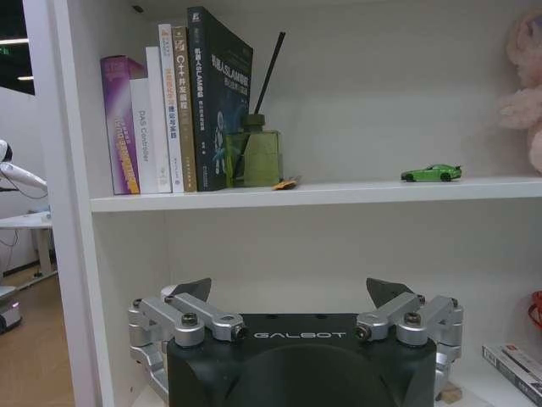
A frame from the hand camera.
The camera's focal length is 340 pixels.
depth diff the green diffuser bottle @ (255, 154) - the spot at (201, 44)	0.074 m
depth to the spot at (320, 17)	0.612 m
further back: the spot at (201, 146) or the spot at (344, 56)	the spot at (344, 56)
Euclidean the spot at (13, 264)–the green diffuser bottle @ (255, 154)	4.155 m
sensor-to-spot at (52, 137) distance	0.693 m
